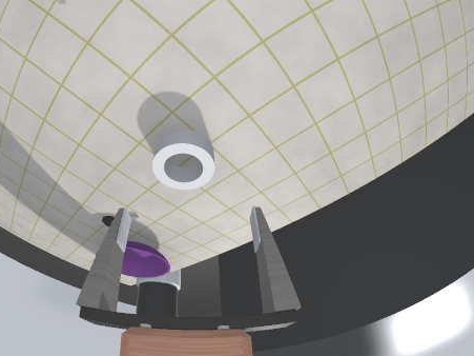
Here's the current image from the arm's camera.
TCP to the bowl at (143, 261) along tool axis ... 0.068 m
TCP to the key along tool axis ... 0.068 m
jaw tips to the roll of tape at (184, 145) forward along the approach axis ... 0.052 m
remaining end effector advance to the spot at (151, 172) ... 0.071 m
